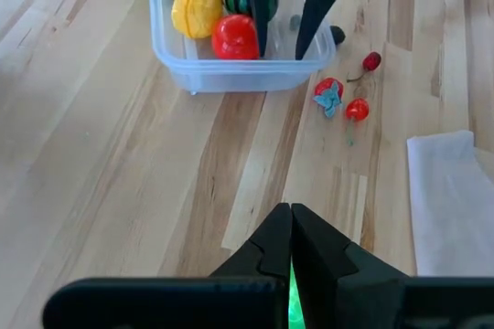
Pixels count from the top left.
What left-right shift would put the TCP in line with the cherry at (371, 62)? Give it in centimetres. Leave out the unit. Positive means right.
11.6
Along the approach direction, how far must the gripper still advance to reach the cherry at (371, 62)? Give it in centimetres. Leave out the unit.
29.0
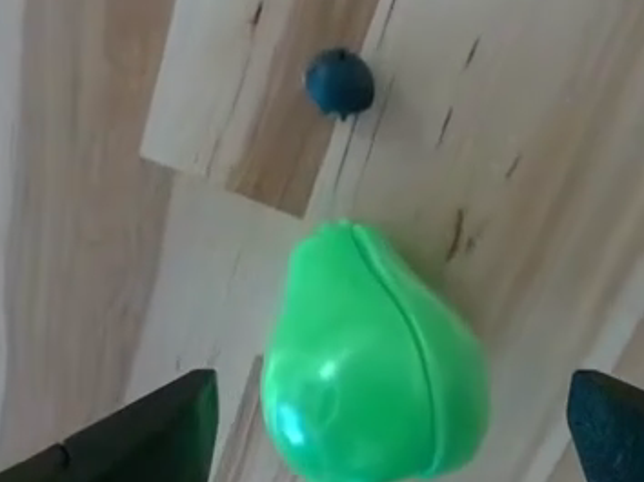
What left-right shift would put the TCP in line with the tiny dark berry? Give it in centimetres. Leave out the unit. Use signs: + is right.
-1.3
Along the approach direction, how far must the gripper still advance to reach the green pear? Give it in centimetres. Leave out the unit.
0.7
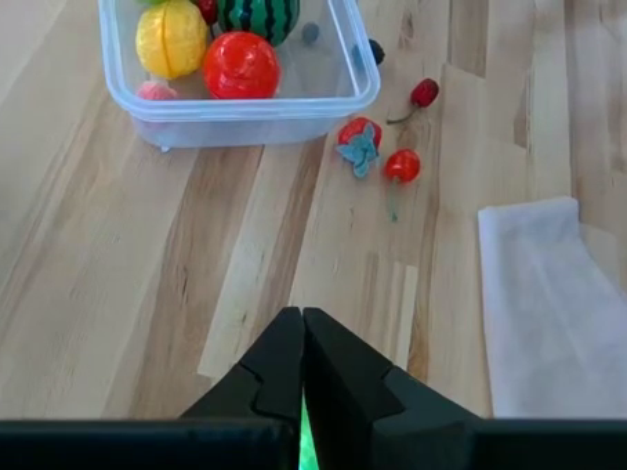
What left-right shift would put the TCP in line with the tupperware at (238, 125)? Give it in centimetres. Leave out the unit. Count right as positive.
-3.0
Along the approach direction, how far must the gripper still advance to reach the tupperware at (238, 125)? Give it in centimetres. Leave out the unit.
19.8
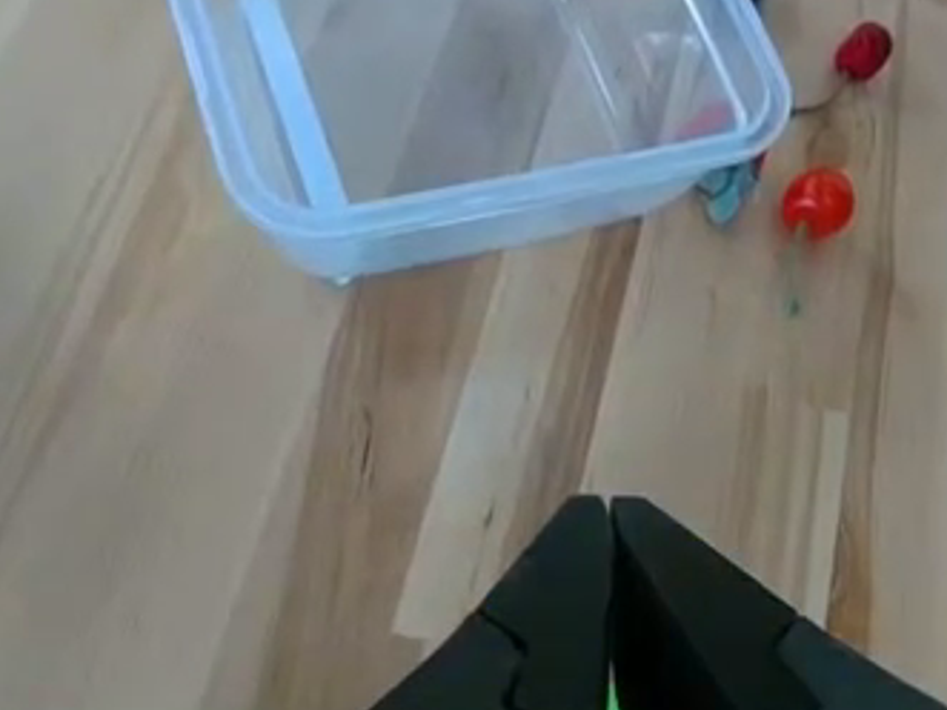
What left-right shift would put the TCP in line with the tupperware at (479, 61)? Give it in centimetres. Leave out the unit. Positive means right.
-3.3
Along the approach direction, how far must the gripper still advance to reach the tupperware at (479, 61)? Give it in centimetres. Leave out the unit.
26.0
